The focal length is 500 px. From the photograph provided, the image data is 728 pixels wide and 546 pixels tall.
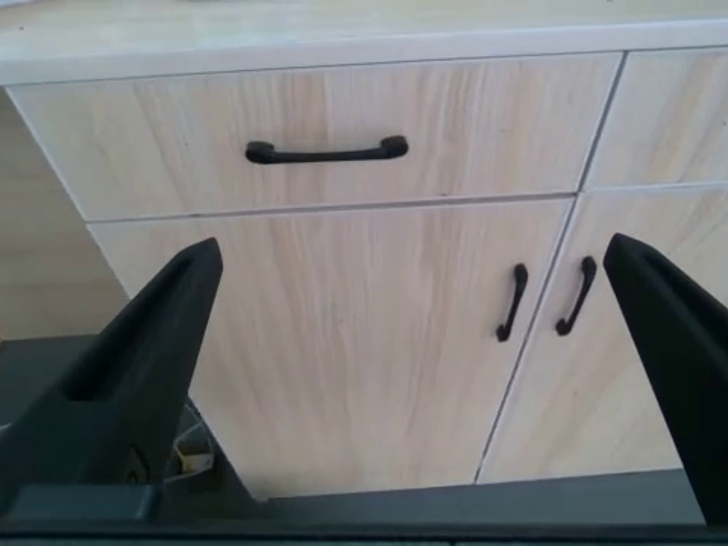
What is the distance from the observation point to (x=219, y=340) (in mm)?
630

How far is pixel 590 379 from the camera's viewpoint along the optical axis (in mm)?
768

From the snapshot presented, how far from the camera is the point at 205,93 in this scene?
37.6 centimetres

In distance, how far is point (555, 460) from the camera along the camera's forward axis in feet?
3.35

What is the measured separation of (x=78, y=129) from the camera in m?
0.39

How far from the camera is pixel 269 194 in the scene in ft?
1.50

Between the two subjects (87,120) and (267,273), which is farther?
(267,273)

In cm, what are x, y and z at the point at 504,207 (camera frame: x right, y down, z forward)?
(14.1, -6.6, 49.9)

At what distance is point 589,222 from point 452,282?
0.16m

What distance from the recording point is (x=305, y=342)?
2.149 feet

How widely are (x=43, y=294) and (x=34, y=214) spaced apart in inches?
11.11

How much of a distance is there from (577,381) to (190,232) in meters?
0.61

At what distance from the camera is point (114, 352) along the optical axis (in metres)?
0.09

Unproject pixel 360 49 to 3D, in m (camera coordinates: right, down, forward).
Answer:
(-0.003, -0.163, 0.363)

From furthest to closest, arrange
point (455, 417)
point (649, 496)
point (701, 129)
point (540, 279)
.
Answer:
1. point (649, 496)
2. point (455, 417)
3. point (540, 279)
4. point (701, 129)

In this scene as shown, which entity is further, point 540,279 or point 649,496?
point 649,496

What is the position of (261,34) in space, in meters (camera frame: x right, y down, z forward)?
(-0.075, -0.175, 0.368)

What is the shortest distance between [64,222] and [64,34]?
0.82 m

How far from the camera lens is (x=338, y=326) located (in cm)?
63.9

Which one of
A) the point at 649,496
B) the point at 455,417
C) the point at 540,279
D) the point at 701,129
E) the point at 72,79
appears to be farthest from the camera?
the point at 649,496

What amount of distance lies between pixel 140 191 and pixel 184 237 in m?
0.06

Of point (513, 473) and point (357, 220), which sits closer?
point (357, 220)

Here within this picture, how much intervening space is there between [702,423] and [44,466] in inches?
4.12
